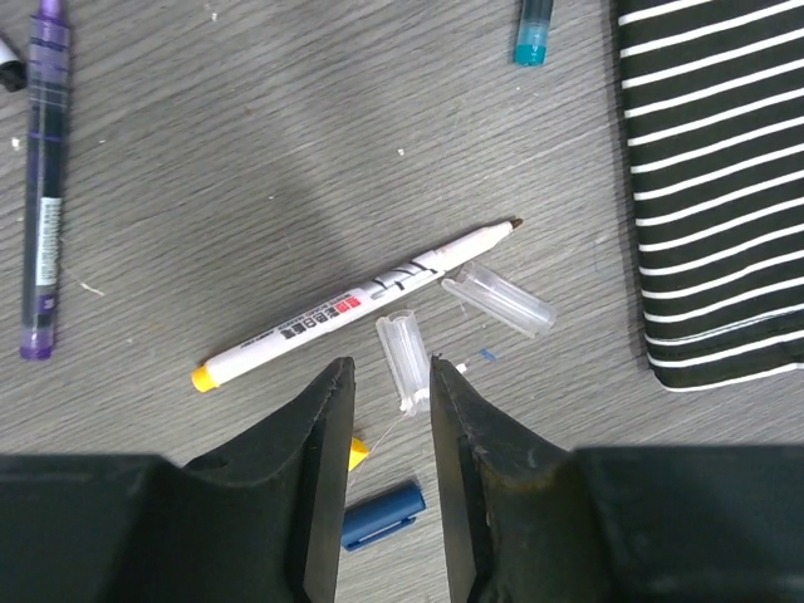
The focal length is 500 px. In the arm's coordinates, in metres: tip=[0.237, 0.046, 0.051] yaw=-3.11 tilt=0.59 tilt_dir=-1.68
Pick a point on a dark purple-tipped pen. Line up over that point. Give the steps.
Dark purple-tipped pen: pixel (48, 65)
Spot straight below the gripper: (379, 324)
Gap right in the picture ≈ -0.098 m
Gap up in the picture ≈ 0.087 m
Picture right, in the arm's axes = (cos(yaw), sin(yaw)) = (cos(-3.11), sin(-3.11)) = (-1.000, -0.032)
Picture up, in the arm's axes = (-sin(yaw), cos(yaw)) = (0.032, -1.000)
Move = gap right × picture right + gap up × picture up = -0.098 × (-1.000, -0.032) + 0.087 × (0.032, -1.000) = (0.101, -0.084) m
Target = tip + move = (0.237, 0.046) + (0.101, -0.084) = (0.338, -0.038) m
Distance to move = √(0.101² + (-0.084)²) = 0.131 m
Lined up to begin with (within 0.02 m)? 0.131 ≥ 0.02, so no
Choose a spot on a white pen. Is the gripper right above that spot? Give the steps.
White pen: pixel (425, 269)
Spot straight below the gripper: (379, 324)
Gap right in the picture ≈ 0.016 m
Gap up in the picture ≈ 0.023 m
Picture right, in the arm's axes = (cos(yaw), sin(yaw)) = (cos(-3.11), sin(-3.11)) = (-1.000, -0.032)
Picture up, in the arm's axes = (-sin(yaw), cos(yaw)) = (0.032, -1.000)
Move = gap right × picture right + gap up × picture up = 0.016 × (-1.000, -0.032) + 0.023 × (0.032, -1.000) = (-0.015, -0.024) m
Target = tip + move = (0.237, 0.046) + (-0.015, -0.024) = (0.222, 0.022) m
Distance to move = √((-0.015)² + (-0.024)²) = 0.028 m
Lined up (within 0.02 m)? 0.028 ≥ 0.02, so no
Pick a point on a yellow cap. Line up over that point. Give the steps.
Yellow cap: pixel (202, 380)
Spot straight below the gripper: (379, 324)
Gap right in the picture ≈ -0.065 m
Gap up in the picture ≈ -0.016 m
Picture right, in the arm's axes = (cos(yaw), sin(yaw)) = (cos(-3.11), sin(-3.11)) = (-1.000, -0.032)
Picture up, in the arm's axes = (-sin(yaw), cos(yaw)) = (0.032, -1.000)
Move = gap right × picture right + gap up × picture up = -0.065 × (-1.000, -0.032) + (-0.016) × (0.032, -1.000) = (0.064, 0.018) m
Target = tip + move = (0.237, 0.046) + (0.064, 0.018) = (0.301, 0.064) m
Distance to move = √(0.064² + 0.018²) = 0.066 m
Lined up to begin with (within 0.02 m)? 0.066 ≥ 0.02, so no
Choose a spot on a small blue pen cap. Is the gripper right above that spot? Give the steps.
Small blue pen cap: pixel (532, 40)
Spot straight below the gripper: (379, 324)
Gap right in the picture ≈ 0.049 m
Gap up in the picture ≈ 0.096 m
Picture right, in the arm's axes = (cos(yaw), sin(yaw)) = (cos(-3.11), sin(-3.11)) = (-1.000, -0.032)
Picture up, in the arm's axes = (-sin(yaw), cos(yaw)) = (0.032, -1.000)
Move = gap right × picture right + gap up × picture up = 0.049 × (-1.000, -0.032) + 0.096 × (0.032, -1.000) = (-0.046, -0.098) m
Target = tip + move = (0.237, 0.046) + (-0.046, -0.098) = (0.191, -0.052) m
Distance to move = √((-0.046)² + (-0.098)²) = 0.108 m
Lined up (within 0.02 m)? 0.108 ≥ 0.02, so no
